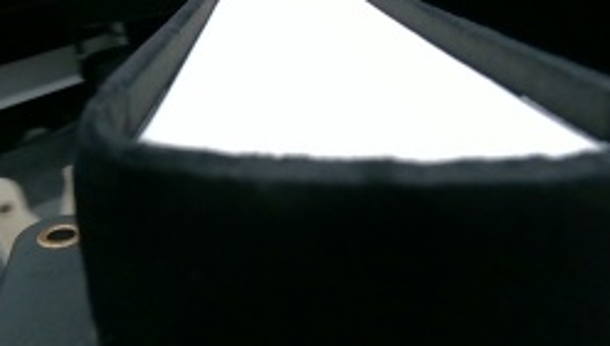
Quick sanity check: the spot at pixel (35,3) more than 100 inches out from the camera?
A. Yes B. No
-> B
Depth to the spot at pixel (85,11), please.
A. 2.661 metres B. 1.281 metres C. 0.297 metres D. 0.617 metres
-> B
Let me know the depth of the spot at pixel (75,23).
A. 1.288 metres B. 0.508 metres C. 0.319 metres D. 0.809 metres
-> A
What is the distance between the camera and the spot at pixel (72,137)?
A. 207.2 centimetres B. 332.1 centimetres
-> A
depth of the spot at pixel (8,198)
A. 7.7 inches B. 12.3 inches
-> B
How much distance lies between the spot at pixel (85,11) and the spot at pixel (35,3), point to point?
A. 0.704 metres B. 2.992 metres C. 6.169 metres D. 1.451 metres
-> A
